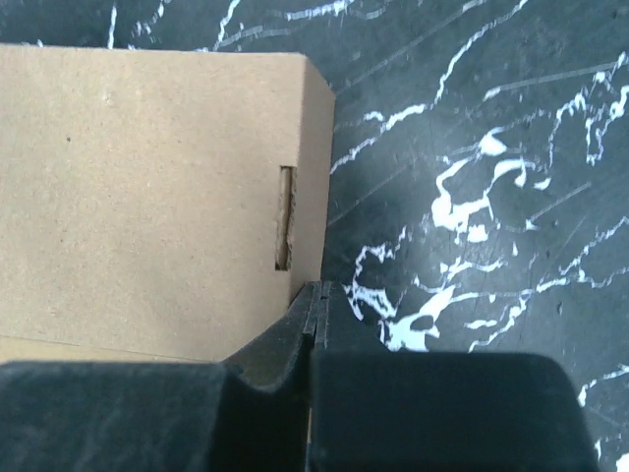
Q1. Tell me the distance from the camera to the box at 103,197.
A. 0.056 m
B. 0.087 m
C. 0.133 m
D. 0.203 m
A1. C.

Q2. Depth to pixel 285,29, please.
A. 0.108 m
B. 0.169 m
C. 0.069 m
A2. B.

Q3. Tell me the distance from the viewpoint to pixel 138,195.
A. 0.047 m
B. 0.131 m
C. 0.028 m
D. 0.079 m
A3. B.

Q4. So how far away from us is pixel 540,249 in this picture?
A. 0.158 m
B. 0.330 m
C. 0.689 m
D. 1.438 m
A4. A.

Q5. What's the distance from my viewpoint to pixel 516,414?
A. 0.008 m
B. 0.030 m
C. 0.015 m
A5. B.

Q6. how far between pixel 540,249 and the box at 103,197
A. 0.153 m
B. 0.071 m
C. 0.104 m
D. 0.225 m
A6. A.

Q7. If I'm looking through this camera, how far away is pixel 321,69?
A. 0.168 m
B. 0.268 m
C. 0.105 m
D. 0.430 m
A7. A.

